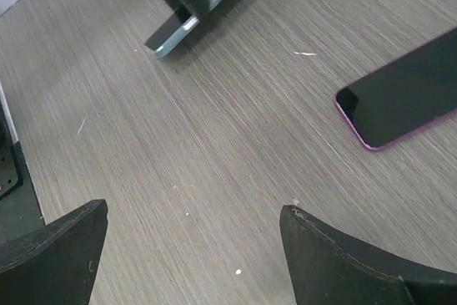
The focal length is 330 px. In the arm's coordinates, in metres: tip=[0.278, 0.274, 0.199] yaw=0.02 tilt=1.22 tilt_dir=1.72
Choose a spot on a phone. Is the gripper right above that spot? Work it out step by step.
Phone: pixel (398, 101)
Spot straight below the gripper: (259, 248)
Offset right in the picture ~ 0.137 m
Offset up in the picture ~ 0.125 m
Picture right, in the arm's axes = (cos(yaw), sin(yaw)) = (cos(0.02), sin(0.02)) = (1.000, 0.020)
Picture up, in the arm's axes = (-sin(yaw), cos(yaw)) = (-0.020, 1.000)
Move = offset right * picture right + offset up * picture up = 0.137 * (1.000, 0.020) + 0.125 * (-0.020, 1.000) = (0.135, 0.128) m
New position = tip + move = (0.278, 0.274) + (0.135, 0.128) = (0.413, 0.402) m
Distance to move = sqrt(0.135**2 + 0.128**2) = 0.186 m
Lined up (within 0.02 m)? 0.186 >= 0.02, so no
